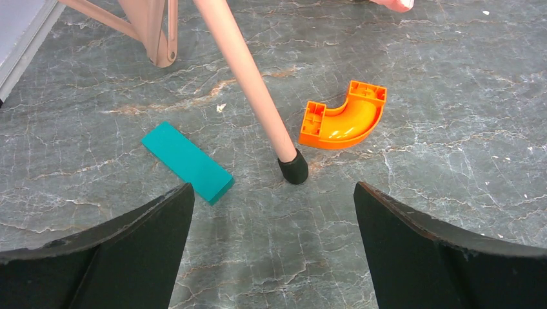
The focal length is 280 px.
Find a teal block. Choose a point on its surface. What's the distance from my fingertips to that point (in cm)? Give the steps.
Where the fingertips would meet: pixel (274, 190), depth ~ 14.9 cm
Teal block: pixel (177, 152), depth ~ 20.9 cm
Ahead = object depth - fingertip depth = 20.9 - 14.9 = 6.0 cm
Right of the fingertips ~ -7.3 cm
Down from the fingertips ~ -2.0 cm
Total distance = sqrt(ahead**2 + right**2 + down**2) = sqrt(6.0**2 + (-7.3)**2 + (-2.0)**2) = 9.7 cm
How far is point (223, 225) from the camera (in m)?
0.200
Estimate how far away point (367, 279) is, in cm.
18.9
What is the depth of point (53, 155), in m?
0.218
